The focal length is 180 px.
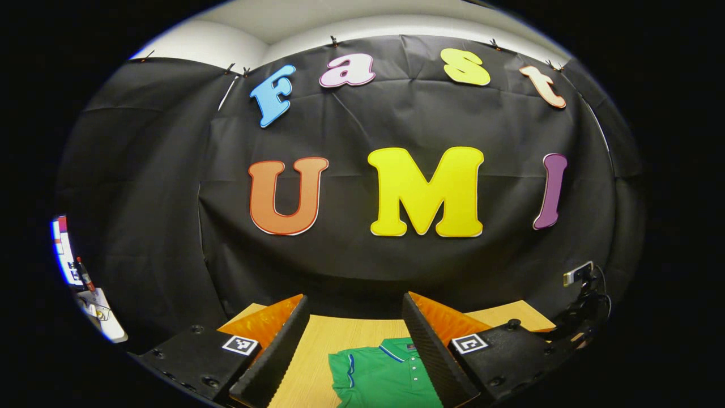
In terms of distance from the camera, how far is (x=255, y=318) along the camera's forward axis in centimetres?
7.3
